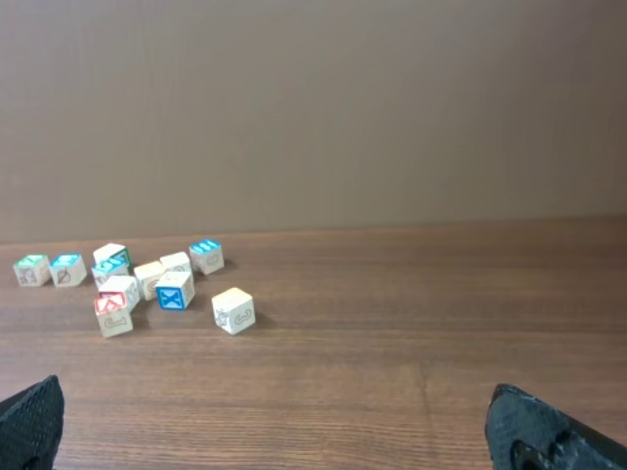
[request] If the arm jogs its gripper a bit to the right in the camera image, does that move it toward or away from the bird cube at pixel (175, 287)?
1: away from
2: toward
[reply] 1: away from
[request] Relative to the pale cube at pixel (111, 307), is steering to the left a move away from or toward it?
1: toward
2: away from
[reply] 1: toward
